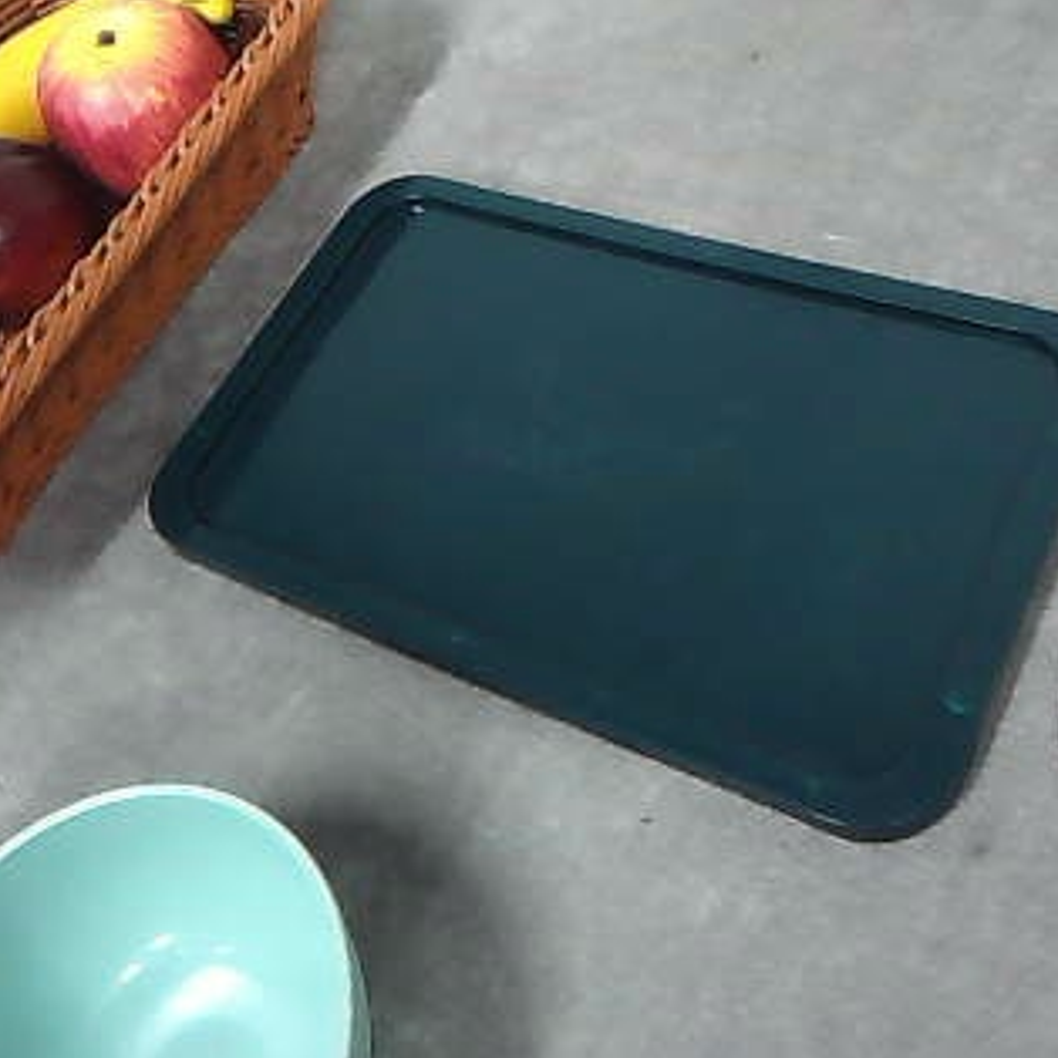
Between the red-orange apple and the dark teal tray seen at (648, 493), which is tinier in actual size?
the red-orange apple
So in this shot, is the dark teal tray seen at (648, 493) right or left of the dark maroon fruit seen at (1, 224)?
right
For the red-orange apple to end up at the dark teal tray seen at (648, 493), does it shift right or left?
right
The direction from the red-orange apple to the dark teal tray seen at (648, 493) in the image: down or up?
down
